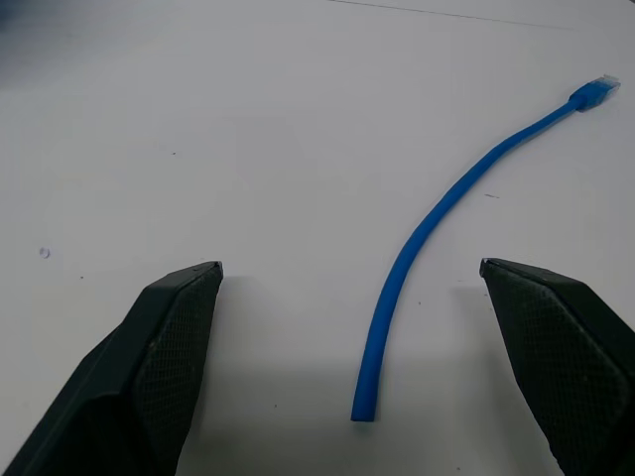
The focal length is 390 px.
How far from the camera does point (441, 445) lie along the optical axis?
8.8 centimetres

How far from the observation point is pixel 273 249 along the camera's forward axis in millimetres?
114

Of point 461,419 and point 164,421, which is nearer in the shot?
point 164,421

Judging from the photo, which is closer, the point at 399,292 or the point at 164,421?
the point at 164,421

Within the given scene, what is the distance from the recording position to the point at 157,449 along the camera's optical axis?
0.207 ft

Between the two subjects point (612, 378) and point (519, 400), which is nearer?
point (612, 378)

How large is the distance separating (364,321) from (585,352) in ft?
0.166

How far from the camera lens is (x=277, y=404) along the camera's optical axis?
91mm

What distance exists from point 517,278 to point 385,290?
3.4 centimetres

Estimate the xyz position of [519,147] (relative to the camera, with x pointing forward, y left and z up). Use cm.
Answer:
(14.9, -8.0, 3.5)

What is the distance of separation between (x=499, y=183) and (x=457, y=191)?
0.068ft

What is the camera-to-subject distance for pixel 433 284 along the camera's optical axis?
0.111m

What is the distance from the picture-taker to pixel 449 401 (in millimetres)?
93

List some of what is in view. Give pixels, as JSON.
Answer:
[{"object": "cable", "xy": [446, 203]}]

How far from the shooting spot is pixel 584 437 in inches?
2.49

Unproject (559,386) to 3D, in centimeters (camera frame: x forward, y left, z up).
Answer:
(7.0, -4.5, -2.7)

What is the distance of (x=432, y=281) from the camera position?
111 millimetres

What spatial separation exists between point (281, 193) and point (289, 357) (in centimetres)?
5.2
